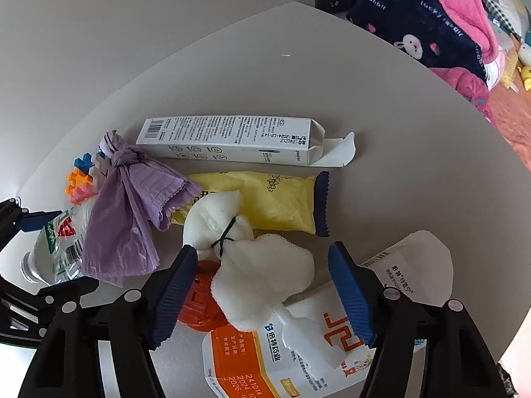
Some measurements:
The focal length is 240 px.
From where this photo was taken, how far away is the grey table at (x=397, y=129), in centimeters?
Looks like 16.7 centimeters.
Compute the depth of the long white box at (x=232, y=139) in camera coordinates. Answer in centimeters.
Roughly 15.5 centimeters from the viewpoint.
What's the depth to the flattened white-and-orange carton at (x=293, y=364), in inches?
Its depth is about 3.3 inches.
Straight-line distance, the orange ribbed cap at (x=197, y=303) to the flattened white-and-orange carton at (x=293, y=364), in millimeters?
I'd say 58 millimeters.
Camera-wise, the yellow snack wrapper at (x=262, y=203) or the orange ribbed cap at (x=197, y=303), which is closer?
Should be the orange ribbed cap.
